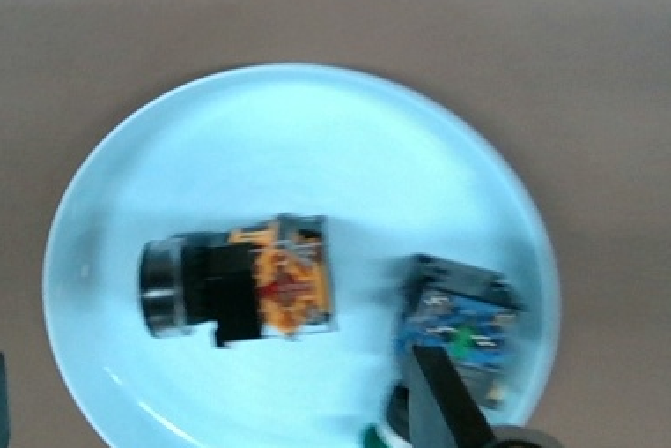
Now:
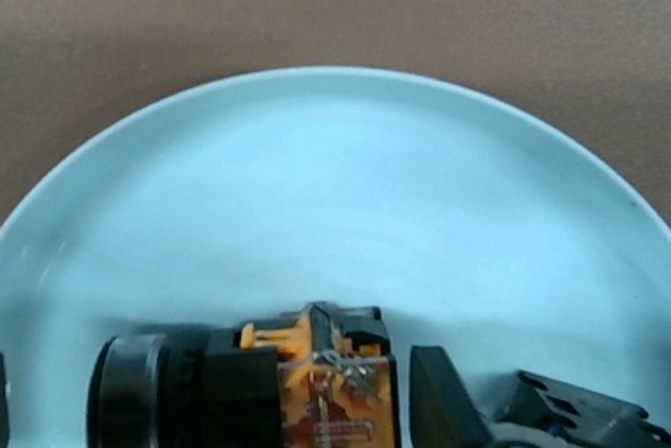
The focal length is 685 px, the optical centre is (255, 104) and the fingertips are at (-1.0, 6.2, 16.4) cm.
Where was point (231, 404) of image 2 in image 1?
[225, 275]
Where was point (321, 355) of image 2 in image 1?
[280, 243]
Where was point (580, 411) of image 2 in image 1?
[452, 275]
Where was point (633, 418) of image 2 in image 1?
[488, 279]
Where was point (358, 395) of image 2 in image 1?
[306, 267]
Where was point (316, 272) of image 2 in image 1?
[281, 192]
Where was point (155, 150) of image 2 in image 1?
[177, 116]
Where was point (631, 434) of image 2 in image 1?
[484, 287]
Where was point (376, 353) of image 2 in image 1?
[317, 241]
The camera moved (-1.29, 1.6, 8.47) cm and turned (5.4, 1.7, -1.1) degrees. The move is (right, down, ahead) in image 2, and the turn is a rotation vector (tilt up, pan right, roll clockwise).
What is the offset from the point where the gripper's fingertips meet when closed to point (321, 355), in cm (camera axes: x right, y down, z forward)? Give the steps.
Same point in image 1: (280, 243)
Lens distortion: small
Corrected for the turn = (280, 243) rotated by (-5.4, -1.7, 1.1) degrees = (257, 312)
Shift in x = 257 − 321 = -64 px
Pixels from centre = 257 − 255 = 2 px
Depth = (focal length × move right − pixels from centre × move ahead) ÷ shift = (685 × (-1.29) − 2 × 8.47) ÷ (-64) = (-883.65 − 16.94) ÷ (-64) = -900.59 ÷ (-64) = 14.1 cm
Right of the camera = (x − centre x) × depth ÷ focal length = (321 − 255) × 14.1 ÷ 685 = 1.4 cm
Down from the camera = (y − centre y) × depth ÷ focal length = (355 − 104) × 14.1 ÷ 685 = 5.2 cm
Offset = (right, down, depth) − fingertips = (1.4, 5.2, 14.1) − (-1.0, 6.2, 16.4) = (2.4, -1.0, -2.3) cm
Is that point where the fingertips would close? maybe
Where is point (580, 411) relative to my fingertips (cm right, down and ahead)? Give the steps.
Same point in image 1: (452, 275)
Lens distortion: small
Corrected for the turn = (452, 275) rotated by (-5.4, -1.7, 1.1) degrees = (431, 347)
Shift in x = 431 − 580 = -149 px
Pixels from centre = 431 − 255 = 176 px
Depth = (focal length × move right − pixels from centre × move ahead) ÷ shift = (685 × (-1.29) − 176 × 8.47) ÷ (-149) = (-883.65 − 1490.72) ÷ (-149) = -2374.37 ÷ (-149) = 15.9 cm
Right of the camera = (x − centre x) × depth ÷ focal length = (580 − 255) × 15.9 ÷ 685 = 7.5 cm
Down from the camera = (y − centre y) × depth ÷ focal length = (411 − 104) × 15.9 ÷ 685 = 7.1 cm
Offset = (right, down, depth) − fingertips = (7.5, 7.1, 15.9) − (-1.0, 6.2, 16.4) = (8.5, 0.9, -0.5) cm
Is that point where the fingertips would close? no
